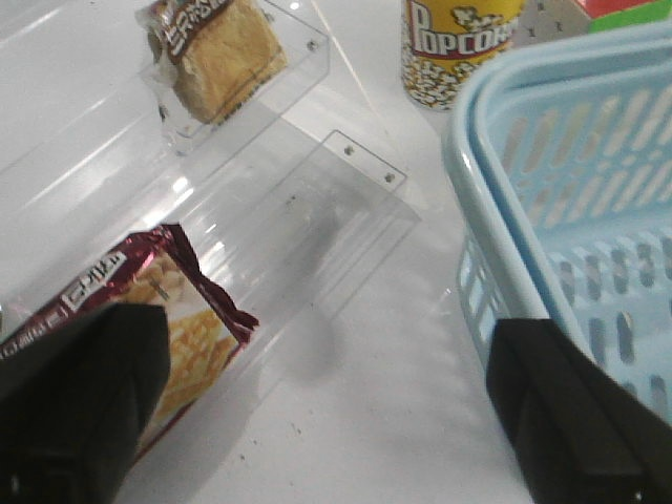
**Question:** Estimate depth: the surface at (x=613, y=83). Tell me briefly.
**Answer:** Close to 11.1 inches.

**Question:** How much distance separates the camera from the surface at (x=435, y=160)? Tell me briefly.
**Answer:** Approximately 18.4 inches.

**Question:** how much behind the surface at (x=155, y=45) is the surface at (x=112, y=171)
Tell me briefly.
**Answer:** Close to 6.0 inches.

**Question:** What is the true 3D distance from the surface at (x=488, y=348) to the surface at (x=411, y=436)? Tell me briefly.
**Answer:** Looks like 3.2 inches.

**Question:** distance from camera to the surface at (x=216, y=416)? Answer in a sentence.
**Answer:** It's roughly 14.2 inches from the lens.

